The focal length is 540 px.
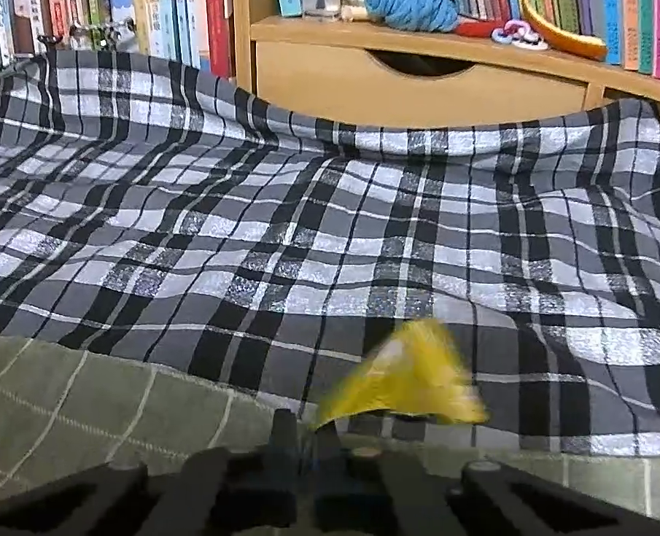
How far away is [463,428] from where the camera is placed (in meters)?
0.17

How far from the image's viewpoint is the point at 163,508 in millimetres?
72

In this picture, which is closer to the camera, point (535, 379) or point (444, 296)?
point (535, 379)

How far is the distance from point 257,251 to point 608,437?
0.570 ft

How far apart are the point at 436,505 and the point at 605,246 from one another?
0.25 metres

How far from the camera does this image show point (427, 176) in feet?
1.10

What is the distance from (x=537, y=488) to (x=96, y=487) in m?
0.07

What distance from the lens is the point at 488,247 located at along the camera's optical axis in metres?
0.27

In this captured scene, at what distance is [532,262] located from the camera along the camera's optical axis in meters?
0.26

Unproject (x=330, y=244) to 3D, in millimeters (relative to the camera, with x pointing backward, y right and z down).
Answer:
(-266, 0, -11)

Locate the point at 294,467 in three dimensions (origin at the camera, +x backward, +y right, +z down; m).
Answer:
(-0.094, -0.006, 0.036)

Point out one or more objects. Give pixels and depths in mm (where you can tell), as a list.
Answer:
- wooden drawer box (424, 76): 348 mm
- black-and-white plaid blanket (381, 230): 278 mm
- small yellow wrapper (407, 386)

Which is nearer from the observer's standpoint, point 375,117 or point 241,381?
point 241,381

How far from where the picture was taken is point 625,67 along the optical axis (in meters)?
0.32

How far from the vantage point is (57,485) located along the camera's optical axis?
7.6cm

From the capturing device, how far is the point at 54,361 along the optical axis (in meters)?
0.19

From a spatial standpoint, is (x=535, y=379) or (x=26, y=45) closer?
(x=535, y=379)

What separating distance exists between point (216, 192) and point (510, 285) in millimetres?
171
